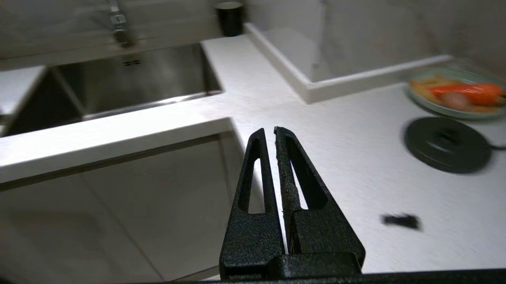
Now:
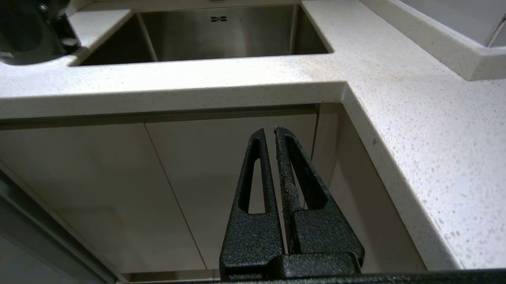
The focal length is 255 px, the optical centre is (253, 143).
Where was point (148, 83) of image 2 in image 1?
[79, 143]
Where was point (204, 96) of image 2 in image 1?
[127, 145]
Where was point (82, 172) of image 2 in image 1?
[28, 225]
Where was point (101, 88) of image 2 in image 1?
[37, 155]
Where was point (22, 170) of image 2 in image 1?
out of view
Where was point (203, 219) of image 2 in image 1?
[151, 237]
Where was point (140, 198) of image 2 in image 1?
[89, 233]
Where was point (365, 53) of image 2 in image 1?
[245, 90]
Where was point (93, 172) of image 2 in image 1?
[39, 222]
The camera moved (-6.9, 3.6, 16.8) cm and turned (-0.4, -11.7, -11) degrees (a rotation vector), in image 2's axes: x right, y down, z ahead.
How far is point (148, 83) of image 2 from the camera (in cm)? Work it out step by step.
Same point in image 1: (79, 143)
Lens distortion: small
Without the rotation = (79, 143) rotated by (0.4, 11.7, 11) degrees = (149, 116)
Parallax in y = 116 - 83 = 33 px
Pixels from centre = 116 - 143 = -27 px
Depth = (focal length × move down - pixels from centre × move ahead) / parallax = (255 × 3.6 - (-27) × 16.8) / 33 = (918 - (-453.6)) / 33 = 1371.6 / 33 = 41.6 cm
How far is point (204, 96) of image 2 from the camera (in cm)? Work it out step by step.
Same point in image 1: (127, 145)
Lens distortion: small
Without the rotation = (127, 145) rotated by (0.4, 11.7, 11) degrees = (188, 126)
Parallax in y = 126 - 96 = 30 px
Pixels from centre = 126 - 143 = -17 px
Depth = (focal length × move down - pixels from centre × move ahead) / parallax = (255 × 3.6 - (-17) × 16.8) / 30 = (918 - (-285.6)) / 30 = 1203.6 / 30 = 40.1 cm
